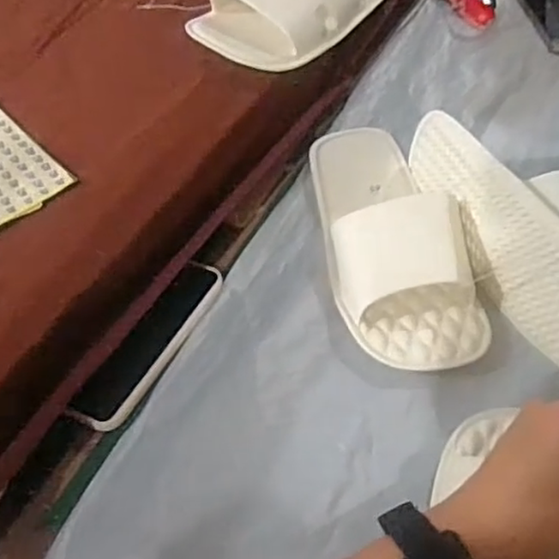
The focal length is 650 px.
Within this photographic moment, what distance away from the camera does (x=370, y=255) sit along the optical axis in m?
0.53

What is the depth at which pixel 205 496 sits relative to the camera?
44.4cm

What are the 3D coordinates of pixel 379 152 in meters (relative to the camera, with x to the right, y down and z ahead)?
(0.095, -0.122, 0.624)

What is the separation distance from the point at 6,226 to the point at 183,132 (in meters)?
0.17

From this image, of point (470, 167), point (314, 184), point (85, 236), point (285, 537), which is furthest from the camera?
point (314, 184)

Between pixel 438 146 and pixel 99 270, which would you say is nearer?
pixel 99 270

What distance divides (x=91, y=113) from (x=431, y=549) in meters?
0.43

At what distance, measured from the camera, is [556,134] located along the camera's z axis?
654mm

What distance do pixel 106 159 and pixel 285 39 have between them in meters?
0.19

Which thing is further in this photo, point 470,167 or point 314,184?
point 314,184

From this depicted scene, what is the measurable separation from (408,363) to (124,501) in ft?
0.75

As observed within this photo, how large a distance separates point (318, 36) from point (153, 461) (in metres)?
0.40

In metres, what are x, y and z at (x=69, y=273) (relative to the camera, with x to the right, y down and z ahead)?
(-0.147, -0.004, 0.453)

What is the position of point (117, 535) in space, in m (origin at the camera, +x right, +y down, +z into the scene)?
(-0.108, 0.171, 0.432)

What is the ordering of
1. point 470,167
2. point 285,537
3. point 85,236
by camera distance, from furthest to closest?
point 470,167
point 85,236
point 285,537

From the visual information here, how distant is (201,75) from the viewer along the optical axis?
1.918 ft

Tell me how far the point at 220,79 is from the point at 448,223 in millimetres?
238

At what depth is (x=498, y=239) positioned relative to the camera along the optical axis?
0.51 m

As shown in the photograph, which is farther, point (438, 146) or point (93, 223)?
point (438, 146)

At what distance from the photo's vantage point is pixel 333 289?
0.54m

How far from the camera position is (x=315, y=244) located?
58.2cm

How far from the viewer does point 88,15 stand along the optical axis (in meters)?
0.66

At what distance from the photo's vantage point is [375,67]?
724mm
